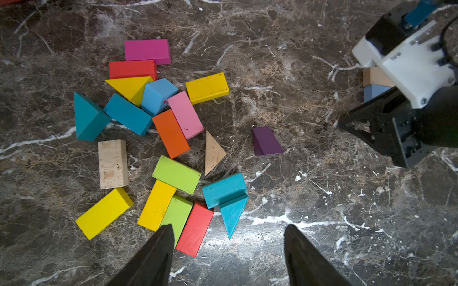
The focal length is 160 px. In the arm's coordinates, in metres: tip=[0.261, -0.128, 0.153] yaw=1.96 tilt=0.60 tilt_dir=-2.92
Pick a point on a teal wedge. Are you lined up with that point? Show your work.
Teal wedge: at (233, 213)
Going straight down, the gripper lands at: (216, 193)
Error right in the picture ≈ 0.020 m
Error up in the picture ≈ -0.022 m
Picture right, in the arm's axes = (cos(yaw), sin(yaw)) = (cos(1.96), sin(1.96)) = (-0.379, 0.925)
Picture up, in the arm's axes = (-sin(yaw), cos(yaw)) = (-0.925, -0.379)
Move = error right × picture right + error up × picture up = 0.020 × (-0.379, 0.925) + (-0.022) × (-0.925, -0.379) = (0.013, 0.027) m
Target = tip + move = (0.261, -0.128) + (0.013, 0.027) = (0.274, -0.101) m
Length of the move = √(0.013² + 0.027²) = 0.030 m
Lined up (within 0.02 m)? 0.030 ≥ 0.02, so no
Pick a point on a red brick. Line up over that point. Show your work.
Red brick: at (196, 229)
Going straight down, the gripper lands at: (216, 193)
Error right in the picture ≈ -0.028 m
Error up in the picture ≈ -0.044 m
Picture right, in the arm's axes = (cos(yaw), sin(yaw)) = (cos(1.96), sin(1.96)) = (-0.379, 0.925)
Picture up, in the arm's axes = (-sin(yaw), cos(yaw)) = (-0.925, -0.379)
Move = error right × picture right + error up × picture up = -0.028 × (-0.379, 0.925) + (-0.044) × (-0.925, -0.379) = (0.051, -0.009) m
Target = tip + move = (0.261, -0.128) + (0.051, -0.009) = (0.312, -0.137) m
Length of the move = √(0.051² + (-0.009)²) = 0.052 m
Lined up already (within 0.02 m)? 0.052 ≥ 0.02, so no
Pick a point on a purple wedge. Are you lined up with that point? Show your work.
Purple wedge: at (266, 141)
Going straight down, the gripper lands at: (216, 193)
Error right in the picture ≈ 0.070 m
Error up in the picture ≈ 0.068 m
Picture right, in the arm's axes = (cos(yaw), sin(yaw)) = (cos(1.96), sin(1.96)) = (-0.379, 0.925)
Picture up, in the arm's axes = (-sin(yaw), cos(yaw)) = (-0.925, -0.379)
Move = error right × picture right + error up × picture up = 0.070 × (-0.379, 0.925) + 0.068 × (-0.925, -0.379) = (-0.089, 0.039) m
Target = tip + move = (0.261, -0.128) + (-0.089, 0.039) = (0.172, -0.089) m
Length of the move = √((-0.089)² + 0.039²) = 0.097 m
Lined up (within 0.02 m)? 0.097 ≥ 0.02, so no
